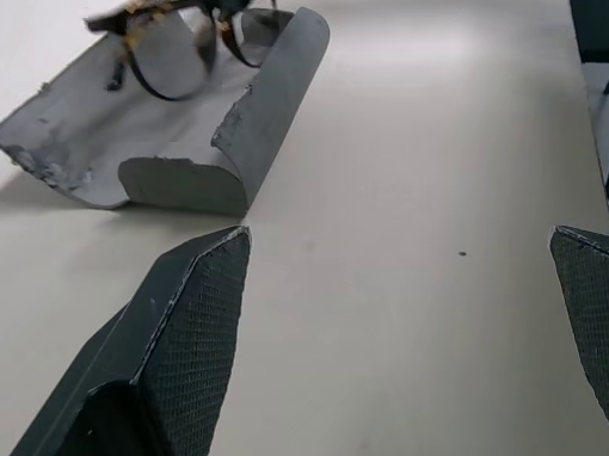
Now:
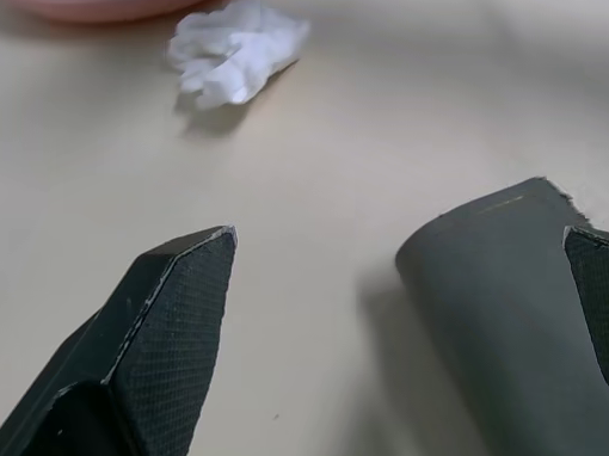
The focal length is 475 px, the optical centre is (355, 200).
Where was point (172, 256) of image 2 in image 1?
on the gripper
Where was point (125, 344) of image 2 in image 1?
on the gripper
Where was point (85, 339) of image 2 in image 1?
on the gripper
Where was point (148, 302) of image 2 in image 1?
on the gripper
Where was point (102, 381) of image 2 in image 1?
on the gripper
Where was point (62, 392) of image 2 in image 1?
on the gripper
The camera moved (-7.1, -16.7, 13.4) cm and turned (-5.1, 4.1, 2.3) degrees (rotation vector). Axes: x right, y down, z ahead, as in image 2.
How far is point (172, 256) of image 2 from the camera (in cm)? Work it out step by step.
Same point in image 1: it moves with the camera, so can't triangulate
Depth ≈ 7.4 cm
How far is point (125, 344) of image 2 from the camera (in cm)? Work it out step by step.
Same point in image 1: it moves with the camera, so can't triangulate
Depth ≈ 5.9 cm
